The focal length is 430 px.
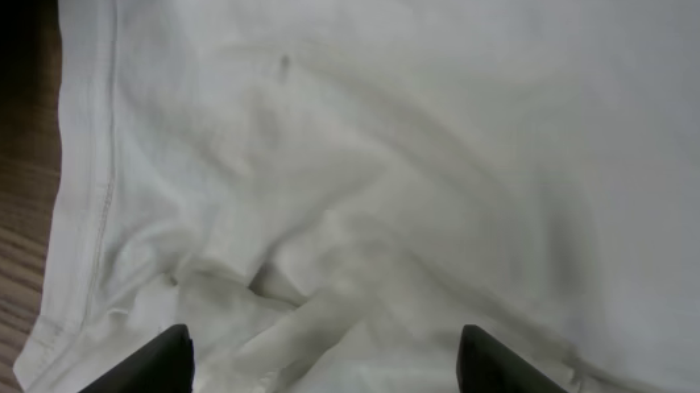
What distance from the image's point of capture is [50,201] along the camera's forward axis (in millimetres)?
156

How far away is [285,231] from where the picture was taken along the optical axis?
0.537 feet

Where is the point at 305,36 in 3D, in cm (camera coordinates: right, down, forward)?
(-1.7, -6.0, 16.0)

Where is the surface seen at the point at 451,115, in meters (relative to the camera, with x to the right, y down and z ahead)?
(0.039, -0.031, 0.166)

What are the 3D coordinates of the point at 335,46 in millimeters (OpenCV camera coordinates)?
(-6, -56, 161)

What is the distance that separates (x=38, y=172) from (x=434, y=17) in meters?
0.160

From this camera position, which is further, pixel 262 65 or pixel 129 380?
pixel 262 65

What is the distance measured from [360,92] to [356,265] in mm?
66

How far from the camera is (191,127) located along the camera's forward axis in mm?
158

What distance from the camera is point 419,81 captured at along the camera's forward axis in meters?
0.164

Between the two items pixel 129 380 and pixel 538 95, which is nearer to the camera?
pixel 129 380

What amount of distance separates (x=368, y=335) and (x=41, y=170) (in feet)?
0.458

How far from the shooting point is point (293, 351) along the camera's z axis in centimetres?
16.3

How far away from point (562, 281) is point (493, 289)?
0.028 metres

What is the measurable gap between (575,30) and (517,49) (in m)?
0.024

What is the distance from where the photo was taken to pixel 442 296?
17.0 cm

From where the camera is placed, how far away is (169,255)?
161 millimetres

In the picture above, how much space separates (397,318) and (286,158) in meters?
0.076

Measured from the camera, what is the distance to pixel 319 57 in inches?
6.32

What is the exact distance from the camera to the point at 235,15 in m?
0.157
